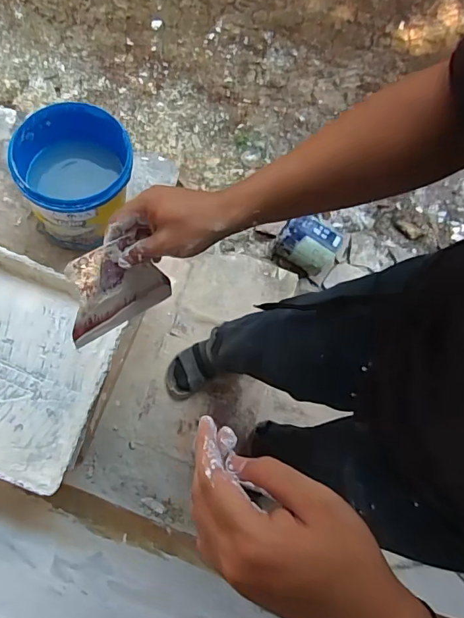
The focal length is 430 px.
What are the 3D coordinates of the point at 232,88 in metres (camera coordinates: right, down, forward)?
(-0.023, -0.846, 1.674)

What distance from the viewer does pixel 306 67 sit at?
5.854 ft

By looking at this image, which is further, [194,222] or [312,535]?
[194,222]

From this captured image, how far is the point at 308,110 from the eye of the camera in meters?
1.713

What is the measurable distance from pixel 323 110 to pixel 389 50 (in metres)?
0.424

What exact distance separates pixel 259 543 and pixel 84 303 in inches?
10.47

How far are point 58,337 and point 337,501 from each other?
1.546 feet

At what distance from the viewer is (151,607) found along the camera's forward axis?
20.87 inches

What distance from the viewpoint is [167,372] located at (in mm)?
1154

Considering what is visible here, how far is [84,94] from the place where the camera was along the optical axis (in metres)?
1.514

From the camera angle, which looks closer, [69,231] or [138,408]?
[69,231]

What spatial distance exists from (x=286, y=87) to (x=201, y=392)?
48.83 inches

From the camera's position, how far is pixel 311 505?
230mm

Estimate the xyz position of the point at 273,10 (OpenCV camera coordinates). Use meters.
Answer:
(0.140, -1.215, 1.811)

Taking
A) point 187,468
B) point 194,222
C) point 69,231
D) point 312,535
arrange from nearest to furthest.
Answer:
point 312,535 → point 194,222 → point 69,231 → point 187,468

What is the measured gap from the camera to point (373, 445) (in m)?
0.549

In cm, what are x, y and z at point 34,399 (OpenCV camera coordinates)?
(-27.8, 12.6, 55.5)

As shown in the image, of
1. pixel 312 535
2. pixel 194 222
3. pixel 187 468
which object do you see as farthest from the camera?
pixel 187 468

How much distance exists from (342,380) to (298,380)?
9.2 cm

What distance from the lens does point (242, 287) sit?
127.0 centimetres

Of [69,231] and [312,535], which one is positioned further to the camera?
[69,231]

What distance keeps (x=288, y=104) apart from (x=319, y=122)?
0.132 meters

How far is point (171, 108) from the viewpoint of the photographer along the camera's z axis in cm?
157.9
